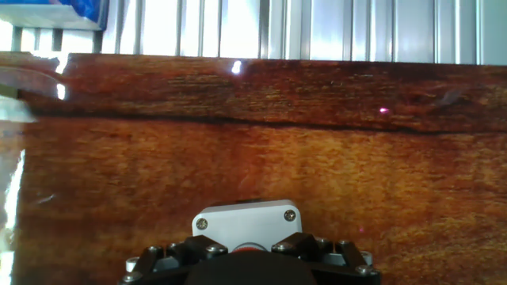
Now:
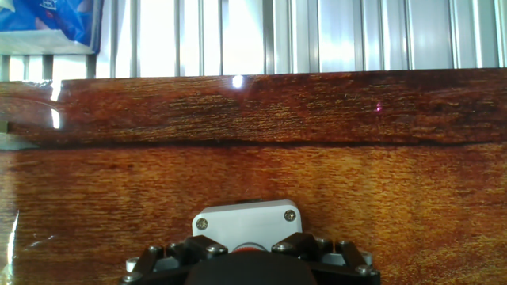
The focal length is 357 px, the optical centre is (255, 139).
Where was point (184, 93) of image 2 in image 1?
[183, 72]
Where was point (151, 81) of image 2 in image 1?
[153, 58]
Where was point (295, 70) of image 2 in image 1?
[286, 58]
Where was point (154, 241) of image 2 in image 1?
[148, 206]
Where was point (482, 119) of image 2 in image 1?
[456, 110]
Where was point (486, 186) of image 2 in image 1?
[456, 172]
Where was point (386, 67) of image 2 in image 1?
[371, 60]
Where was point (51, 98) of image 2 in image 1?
[59, 69]
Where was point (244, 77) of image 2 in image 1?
[239, 60]
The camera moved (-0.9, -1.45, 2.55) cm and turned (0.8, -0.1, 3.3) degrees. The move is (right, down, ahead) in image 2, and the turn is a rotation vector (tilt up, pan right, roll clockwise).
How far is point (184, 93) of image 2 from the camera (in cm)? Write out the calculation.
In image 1: (183, 72)
Lens distortion: small
Without the rotation = (183, 72) rotated by (-0.8, 0.1, -3.3) degrees = (180, 81)
Disparity in y = 81 - 93 = -12 px
Pixels from centre = 81 - 139 = -58 px
Depth = (focal length * move down - pixels from centre * move ahead) / disparity = (357 * (-1.45) - (-58) * 2.55) / (-12) = (-517.65 - (-147.9)) / (-12) = -369.75 / (-12) = 30.8 cm
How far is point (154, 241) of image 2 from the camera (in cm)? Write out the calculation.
In image 1: (148, 206)
Lens distortion: small
Without the rotation = (148, 206) rotated by (-0.8, 0.1, -3.3) degrees = (153, 217)
Disparity in y = 217 - 241 = -24 px
Pixels from centre = 217 - 139 = 78 px
Depth = (focal length * move down - pixels from centre * move ahead) / disparity = (357 * (-1.45) - 78 * 2.55) / (-24) = (-517.65 - 198.9) / (-24) = -716.55 / (-24) = 29.9 cm
